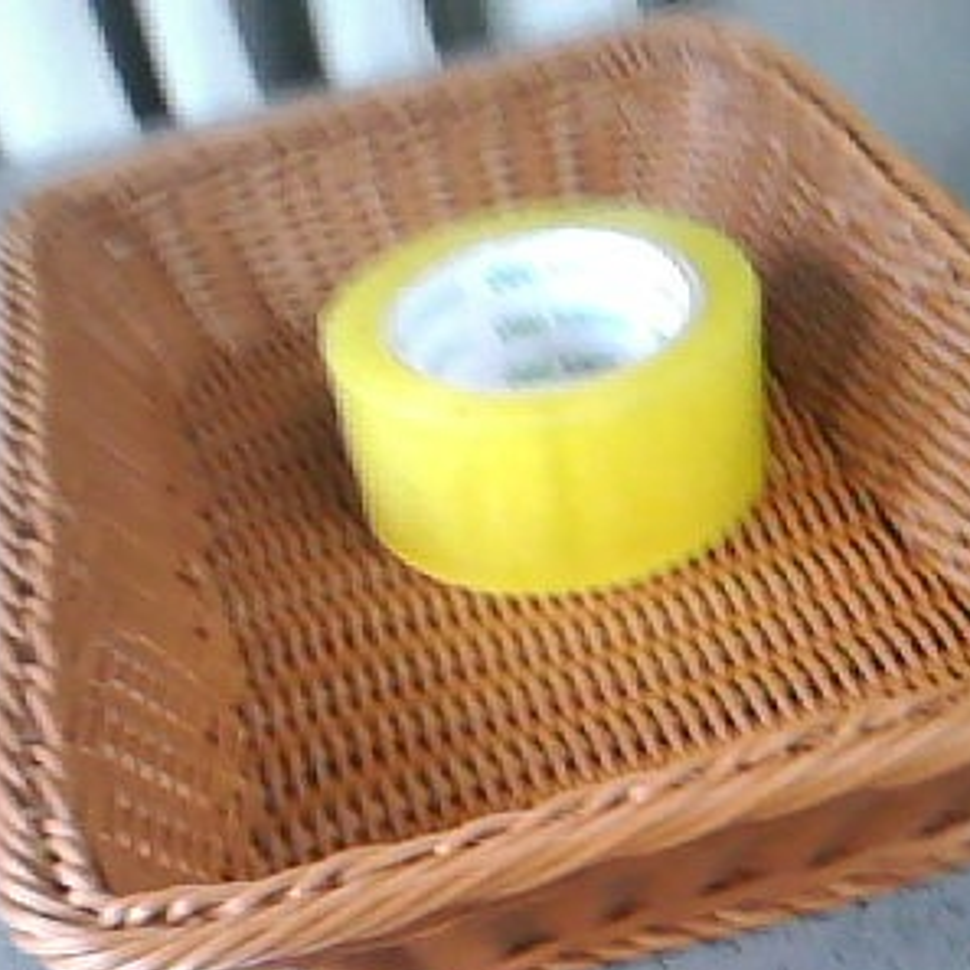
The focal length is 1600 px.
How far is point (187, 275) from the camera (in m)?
0.503
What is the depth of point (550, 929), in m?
0.292
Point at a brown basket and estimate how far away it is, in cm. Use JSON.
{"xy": [318, 785], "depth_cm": 35.4}
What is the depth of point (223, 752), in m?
0.357
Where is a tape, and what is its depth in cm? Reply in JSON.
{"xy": [638, 455], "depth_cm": 37.2}
